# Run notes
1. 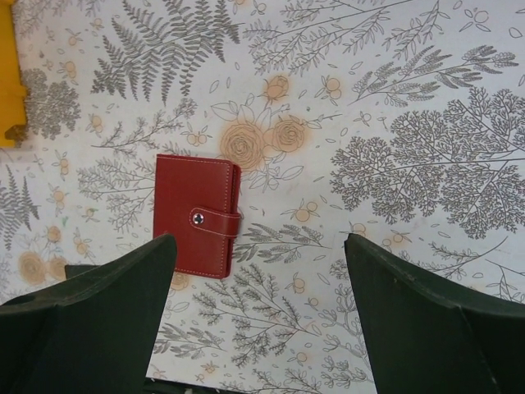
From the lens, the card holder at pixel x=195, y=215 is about 0.278m away.
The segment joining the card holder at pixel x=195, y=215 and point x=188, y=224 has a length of 0.012m.
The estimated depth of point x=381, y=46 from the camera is 0.237m.
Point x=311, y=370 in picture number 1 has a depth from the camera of 0.288m.
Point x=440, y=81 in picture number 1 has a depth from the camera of 0.230m.
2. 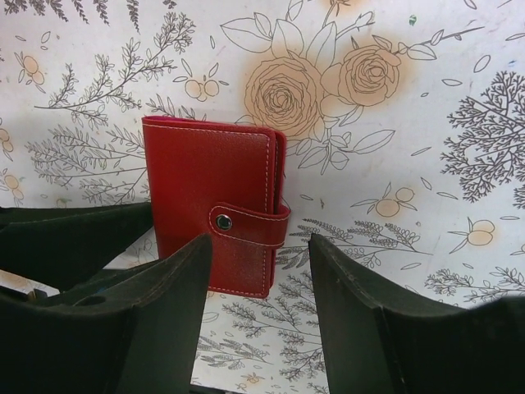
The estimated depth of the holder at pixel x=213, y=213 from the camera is 0.177m.
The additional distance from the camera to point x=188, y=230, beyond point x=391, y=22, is 0.057m.
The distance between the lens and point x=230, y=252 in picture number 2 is 0.188m.
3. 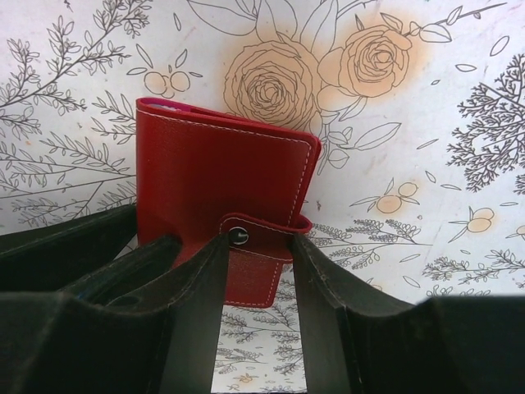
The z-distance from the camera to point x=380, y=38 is 0.118m.
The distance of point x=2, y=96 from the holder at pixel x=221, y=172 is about 0.104m.
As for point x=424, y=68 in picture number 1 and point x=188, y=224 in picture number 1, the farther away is point x=188, y=224 in picture number 1.
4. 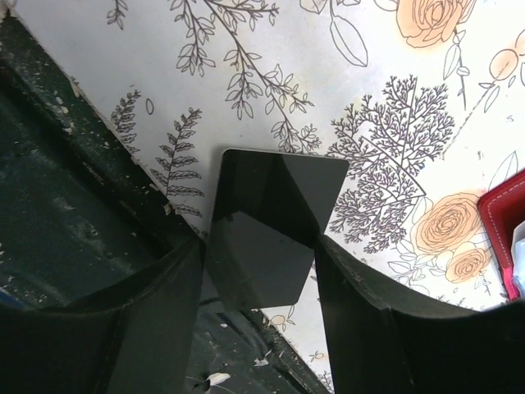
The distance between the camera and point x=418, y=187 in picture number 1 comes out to 0.244m.
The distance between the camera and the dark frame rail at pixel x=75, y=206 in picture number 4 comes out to 0.123m.
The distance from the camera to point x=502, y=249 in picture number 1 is 0.233m.
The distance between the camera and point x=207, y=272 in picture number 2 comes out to 0.143m.
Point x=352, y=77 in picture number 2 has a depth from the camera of 0.147m.
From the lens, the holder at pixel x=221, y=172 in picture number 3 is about 0.133m away.
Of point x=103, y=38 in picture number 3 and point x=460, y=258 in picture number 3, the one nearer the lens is point x=103, y=38 in picture number 3.
